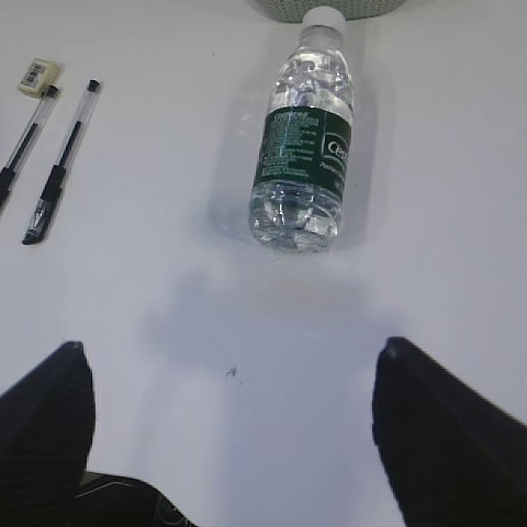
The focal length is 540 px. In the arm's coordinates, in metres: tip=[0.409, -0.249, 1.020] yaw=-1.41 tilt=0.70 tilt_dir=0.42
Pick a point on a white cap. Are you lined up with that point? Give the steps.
White cap: pixel (328, 17)
Going straight down, the gripper lands at: (301, 369)
Error right in the image: about 0.031 m
Error up in the image: about 0.244 m
Image right, in the arm's axes = (cos(yaw), sin(yaw)) = (cos(-1.41), sin(-1.41)) = (0.160, -0.987)
Image up, in the arm's axes = (-sin(yaw), cos(yaw)) = (0.987, 0.160)
Move = error right * image right + error up * image up = 0.031 * (0.160, -0.987) + 0.244 * (0.987, 0.160) = (0.246, 0.008) m
New position = tip + move = (0.409, -0.249) + (0.246, 0.008) = (0.655, -0.241) m
Distance to move = sqrt(0.246^2 + 0.008^2) = 0.246 m
Lined up (within 0.02 m)? 0.246 >= 0.02, so no
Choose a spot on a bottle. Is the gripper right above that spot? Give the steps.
Bottle: pixel (302, 165)
Going straight down, the gripper lands at: (301, 369)
Error right in the image: about 0.009 m
Error up in the image: about 0.122 m
Image right, in the arm's axes = (cos(yaw), sin(yaw)) = (cos(-1.41), sin(-1.41)) = (0.160, -0.987)
Image up, in the arm's axes = (-sin(yaw), cos(yaw)) = (0.987, 0.160)
Move = error right * image right + error up * image up = 0.009 * (0.160, -0.987) + 0.122 * (0.987, 0.160) = (0.122, 0.011) m
New position = tip + move = (0.409, -0.249) + (0.122, 0.011) = (0.531, -0.238) m
Distance to move = sqrt(0.122^2 + 0.011^2) = 0.122 m
Lined up (within 0.02 m)? 0.122 >= 0.02, so no
